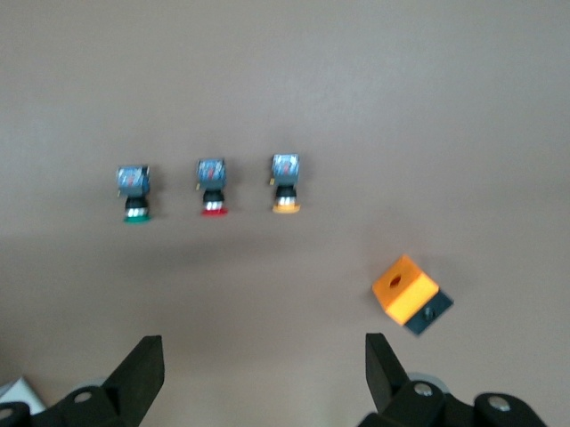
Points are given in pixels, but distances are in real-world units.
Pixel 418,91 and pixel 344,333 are 381 mm apart.
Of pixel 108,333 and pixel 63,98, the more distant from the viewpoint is pixel 108,333.
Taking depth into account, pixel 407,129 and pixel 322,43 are 163 mm apart.
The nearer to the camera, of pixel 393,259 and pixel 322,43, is pixel 322,43.
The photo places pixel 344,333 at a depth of 556 mm.
